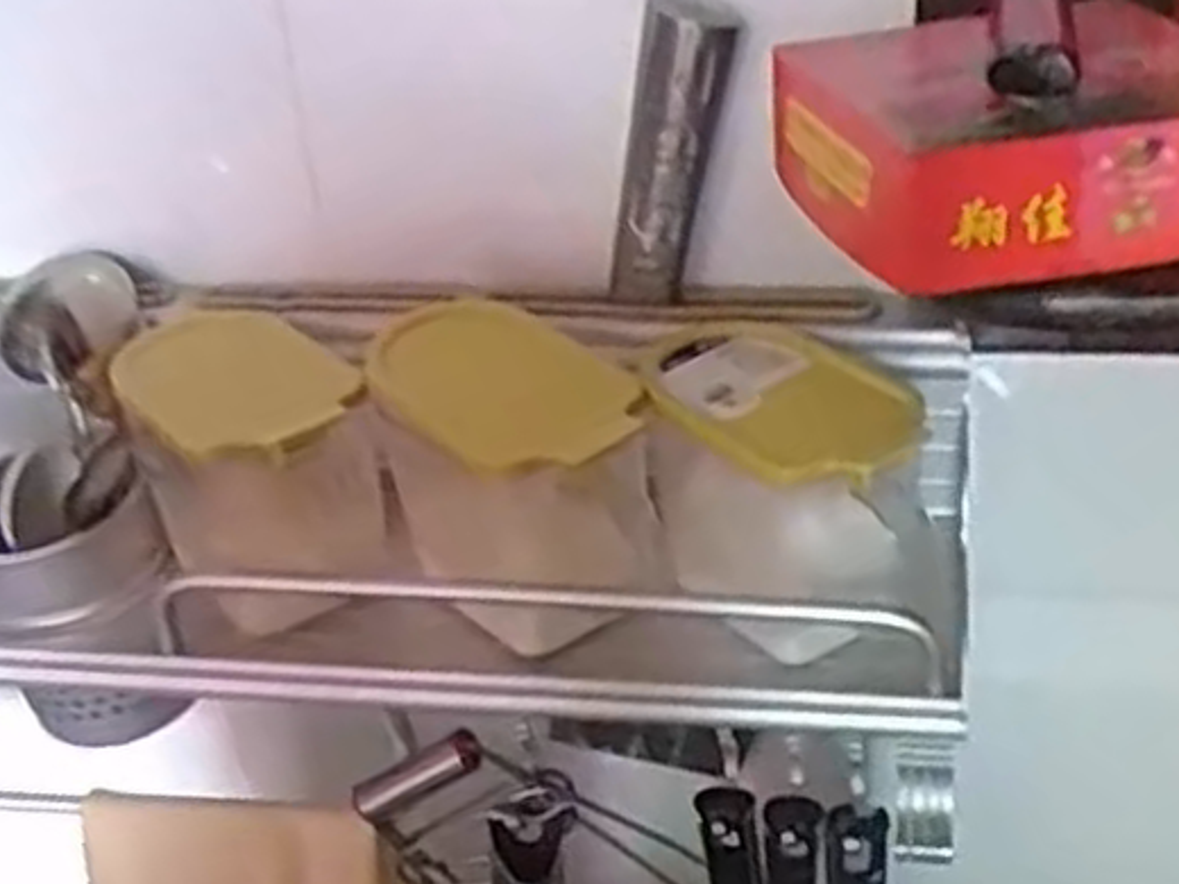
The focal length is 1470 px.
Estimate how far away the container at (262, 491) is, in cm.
52.0
